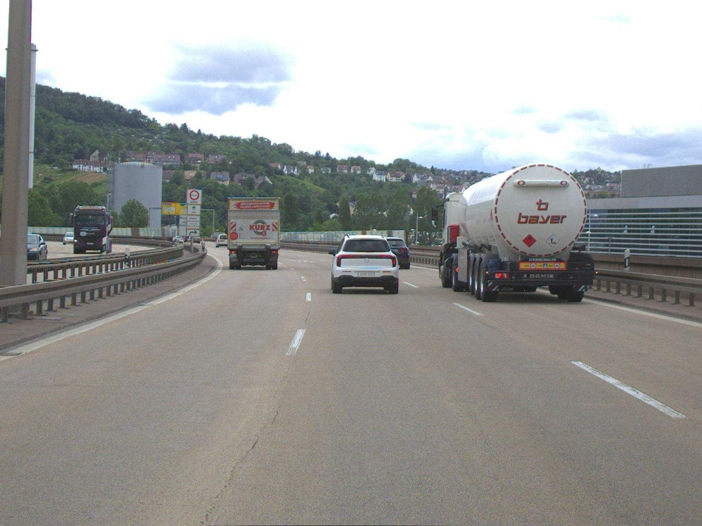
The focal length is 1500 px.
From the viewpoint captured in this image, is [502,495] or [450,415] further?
[450,415]

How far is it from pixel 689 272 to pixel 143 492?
31.2 meters

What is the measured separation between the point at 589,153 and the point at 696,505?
89.3ft

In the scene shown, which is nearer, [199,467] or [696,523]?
[696,523]

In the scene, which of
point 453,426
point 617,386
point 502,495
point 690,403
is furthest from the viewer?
point 617,386

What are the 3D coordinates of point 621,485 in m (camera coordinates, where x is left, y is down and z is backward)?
(-1.68, 1.38, -9.39)

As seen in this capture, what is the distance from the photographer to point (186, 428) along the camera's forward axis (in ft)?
39.5

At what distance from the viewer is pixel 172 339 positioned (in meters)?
22.6

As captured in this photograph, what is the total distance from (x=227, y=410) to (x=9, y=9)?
51.0 ft

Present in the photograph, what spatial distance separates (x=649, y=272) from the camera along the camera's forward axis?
122ft

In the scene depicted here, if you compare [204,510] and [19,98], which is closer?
[204,510]

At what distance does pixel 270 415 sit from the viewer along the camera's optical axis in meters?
12.9

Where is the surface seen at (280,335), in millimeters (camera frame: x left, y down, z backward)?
(1106, 1139, -23600)

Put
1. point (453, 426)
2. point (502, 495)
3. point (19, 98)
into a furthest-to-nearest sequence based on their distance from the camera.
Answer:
1. point (19, 98)
2. point (453, 426)
3. point (502, 495)

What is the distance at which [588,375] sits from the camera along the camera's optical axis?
16971 mm

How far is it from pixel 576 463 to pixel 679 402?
13.8 ft

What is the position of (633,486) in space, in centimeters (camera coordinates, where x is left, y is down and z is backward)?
(-175, 138, -939)

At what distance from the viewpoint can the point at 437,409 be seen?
528 inches

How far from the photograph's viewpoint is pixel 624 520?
8226 mm

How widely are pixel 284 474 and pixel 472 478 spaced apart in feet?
3.94

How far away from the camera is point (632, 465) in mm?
10245

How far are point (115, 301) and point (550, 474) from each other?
24559 mm

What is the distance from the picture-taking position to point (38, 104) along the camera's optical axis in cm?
2653
